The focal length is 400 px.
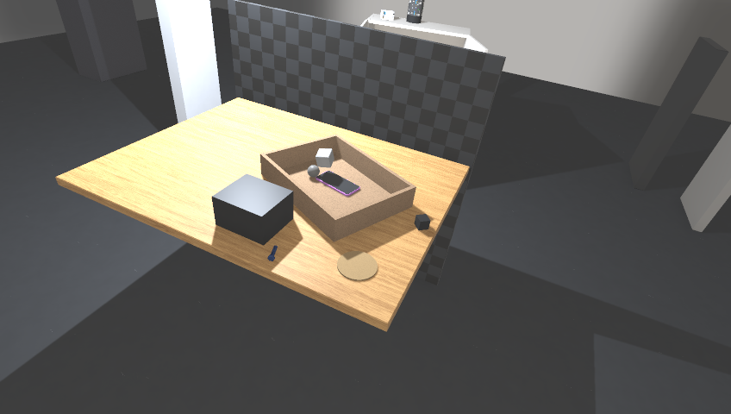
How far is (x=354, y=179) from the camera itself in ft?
4.323

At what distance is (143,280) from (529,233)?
1967mm

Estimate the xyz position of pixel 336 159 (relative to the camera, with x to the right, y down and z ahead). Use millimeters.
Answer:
(-103, -167, 1412)

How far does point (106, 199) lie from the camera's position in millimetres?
1109

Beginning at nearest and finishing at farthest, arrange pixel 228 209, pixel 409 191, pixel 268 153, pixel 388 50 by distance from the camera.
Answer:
pixel 228 209 < pixel 409 191 < pixel 268 153 < pixel 388 50

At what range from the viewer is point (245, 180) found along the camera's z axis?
108.5 centimetres

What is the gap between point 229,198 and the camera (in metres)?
1.012

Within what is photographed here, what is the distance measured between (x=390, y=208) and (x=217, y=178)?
1.813 ft

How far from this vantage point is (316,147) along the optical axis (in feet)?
4.513

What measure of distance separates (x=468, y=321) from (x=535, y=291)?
1.372 ft

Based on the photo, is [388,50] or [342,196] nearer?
[342,196]

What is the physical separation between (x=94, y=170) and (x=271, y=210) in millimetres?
643

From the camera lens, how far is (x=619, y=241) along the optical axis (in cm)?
227.3

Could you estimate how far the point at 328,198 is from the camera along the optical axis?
1214mm

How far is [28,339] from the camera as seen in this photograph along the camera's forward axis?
1426 millimetres

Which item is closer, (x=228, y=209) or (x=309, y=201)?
(x=228, y=209)

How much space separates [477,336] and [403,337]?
0.309 m

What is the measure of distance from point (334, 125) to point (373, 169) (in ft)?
1.419

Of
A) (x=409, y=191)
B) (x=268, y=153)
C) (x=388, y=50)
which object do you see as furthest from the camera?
(x=388, y=50)

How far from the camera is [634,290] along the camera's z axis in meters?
1.960

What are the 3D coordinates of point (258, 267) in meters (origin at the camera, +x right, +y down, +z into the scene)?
(-0.260, 0.147, 0.963)

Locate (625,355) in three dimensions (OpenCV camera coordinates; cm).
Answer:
(107.1, 61.3, 163.5)
